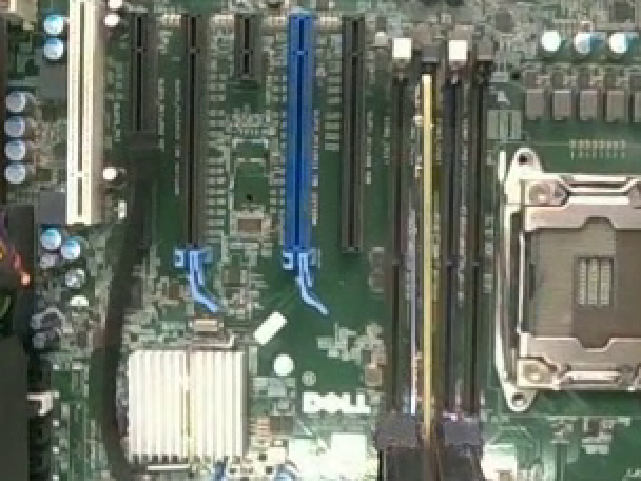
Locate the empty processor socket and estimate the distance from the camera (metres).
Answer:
[593, 279], 0.317 metres

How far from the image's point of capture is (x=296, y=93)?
0.318 metres

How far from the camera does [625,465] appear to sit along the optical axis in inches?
12.82

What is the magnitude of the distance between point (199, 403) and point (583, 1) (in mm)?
216

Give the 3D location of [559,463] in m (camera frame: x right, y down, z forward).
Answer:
(0.095, 0.088, 0.327)

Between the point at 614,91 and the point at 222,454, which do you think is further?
the point at 222,454

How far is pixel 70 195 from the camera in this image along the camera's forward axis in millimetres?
318

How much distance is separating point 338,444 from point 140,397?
79mm

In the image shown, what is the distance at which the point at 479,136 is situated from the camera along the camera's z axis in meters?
0.317

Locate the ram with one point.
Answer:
[426,249]

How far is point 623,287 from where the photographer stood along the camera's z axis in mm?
317

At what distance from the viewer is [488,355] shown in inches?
12.77

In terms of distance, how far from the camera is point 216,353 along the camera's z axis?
1.079 ft

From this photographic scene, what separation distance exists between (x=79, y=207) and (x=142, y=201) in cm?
2.3

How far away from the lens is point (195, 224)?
0.327m

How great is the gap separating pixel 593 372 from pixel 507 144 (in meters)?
0.095

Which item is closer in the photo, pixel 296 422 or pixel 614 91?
pixel 614 91

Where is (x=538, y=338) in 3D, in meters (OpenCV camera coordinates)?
(0.085, 0.038, 0.320)
